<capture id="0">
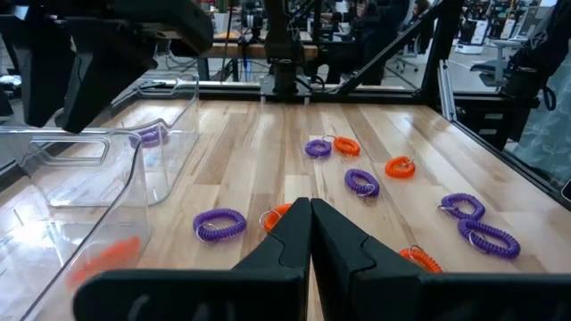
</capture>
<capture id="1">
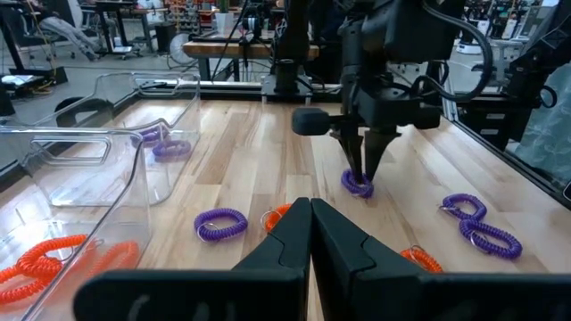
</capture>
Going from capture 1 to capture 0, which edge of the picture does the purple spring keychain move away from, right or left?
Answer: left
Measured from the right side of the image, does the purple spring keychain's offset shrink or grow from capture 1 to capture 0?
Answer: shrink
